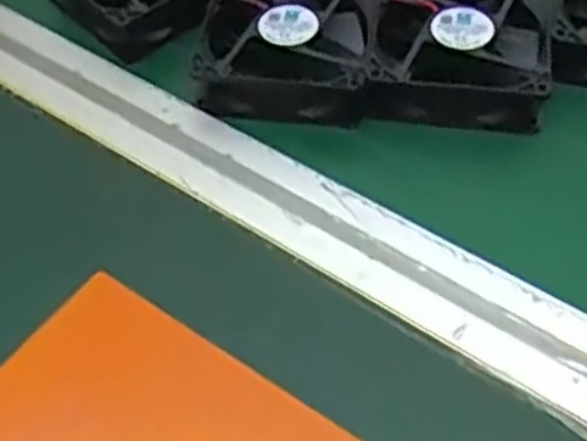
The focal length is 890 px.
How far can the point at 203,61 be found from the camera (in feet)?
1.327

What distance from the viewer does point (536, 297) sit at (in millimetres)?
351

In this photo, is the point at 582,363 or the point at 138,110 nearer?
the point at 582,363

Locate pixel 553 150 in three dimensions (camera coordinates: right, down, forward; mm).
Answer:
(119, -32, 418)

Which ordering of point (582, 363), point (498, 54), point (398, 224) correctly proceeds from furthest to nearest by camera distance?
point (498, 54) → point (398, 224) → point (582, 363)

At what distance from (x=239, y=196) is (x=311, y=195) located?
3.2 cm

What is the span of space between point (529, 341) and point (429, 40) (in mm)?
151

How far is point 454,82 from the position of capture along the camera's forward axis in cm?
40.0

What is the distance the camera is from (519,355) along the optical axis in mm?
337

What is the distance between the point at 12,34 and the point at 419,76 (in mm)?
214

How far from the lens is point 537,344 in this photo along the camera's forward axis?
0.339 metres

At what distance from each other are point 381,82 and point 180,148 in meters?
0.095

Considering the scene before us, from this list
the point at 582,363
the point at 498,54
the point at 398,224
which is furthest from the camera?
the point at 498,54

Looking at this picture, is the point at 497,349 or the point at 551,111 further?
the point at 551,111

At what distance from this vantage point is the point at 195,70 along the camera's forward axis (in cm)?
40.9

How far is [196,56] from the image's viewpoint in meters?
0.408

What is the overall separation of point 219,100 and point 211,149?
0.094ft

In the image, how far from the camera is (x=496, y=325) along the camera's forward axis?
344 mm

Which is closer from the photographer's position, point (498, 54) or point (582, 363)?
point (582, 363)

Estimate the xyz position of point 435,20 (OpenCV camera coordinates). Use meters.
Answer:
(0.065, -0.093, 0.420)

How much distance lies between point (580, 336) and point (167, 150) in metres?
0.193

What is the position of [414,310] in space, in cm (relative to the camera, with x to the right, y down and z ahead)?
(4.7, 3.5, 34.9)

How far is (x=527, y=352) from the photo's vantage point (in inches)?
13.27
